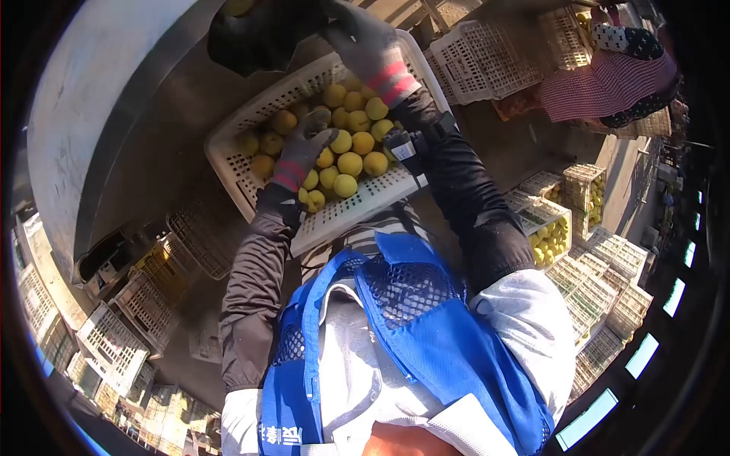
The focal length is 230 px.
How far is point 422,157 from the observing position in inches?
11.89

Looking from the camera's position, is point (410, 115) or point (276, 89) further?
point (276, 89)

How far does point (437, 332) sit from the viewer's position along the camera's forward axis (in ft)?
0.61

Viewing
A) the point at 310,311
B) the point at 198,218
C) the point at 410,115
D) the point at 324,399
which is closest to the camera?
the point at 324,399

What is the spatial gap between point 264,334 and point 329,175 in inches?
19.06

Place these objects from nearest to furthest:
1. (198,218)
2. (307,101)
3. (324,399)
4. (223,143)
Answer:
(324,399)
(223,143)
(307,101)
(198,218)

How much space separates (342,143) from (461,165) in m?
0.41

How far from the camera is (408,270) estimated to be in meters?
0.25

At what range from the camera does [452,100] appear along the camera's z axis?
3.317ft

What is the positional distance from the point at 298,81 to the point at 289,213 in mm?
302

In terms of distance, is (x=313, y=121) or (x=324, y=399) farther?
(x=313, y=121)

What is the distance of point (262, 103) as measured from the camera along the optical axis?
440 millimetres

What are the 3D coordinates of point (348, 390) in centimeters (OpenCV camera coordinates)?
(-1.8, 15.2, 16.7)

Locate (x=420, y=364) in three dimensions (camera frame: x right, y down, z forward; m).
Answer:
(0.043, 0.121, 0.163)

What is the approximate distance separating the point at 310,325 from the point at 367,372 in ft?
0.26

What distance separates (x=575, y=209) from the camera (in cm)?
117.7

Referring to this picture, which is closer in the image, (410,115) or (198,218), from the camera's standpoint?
(410,115)

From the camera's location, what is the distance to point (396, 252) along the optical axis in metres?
0.28

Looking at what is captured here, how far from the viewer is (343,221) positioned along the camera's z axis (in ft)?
1.80

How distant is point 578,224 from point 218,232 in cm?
214.2

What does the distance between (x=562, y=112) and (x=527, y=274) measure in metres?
0.99

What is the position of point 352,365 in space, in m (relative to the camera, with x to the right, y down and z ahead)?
(-0.015, 0.139, 0.190)

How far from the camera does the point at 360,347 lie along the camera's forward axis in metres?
0.21
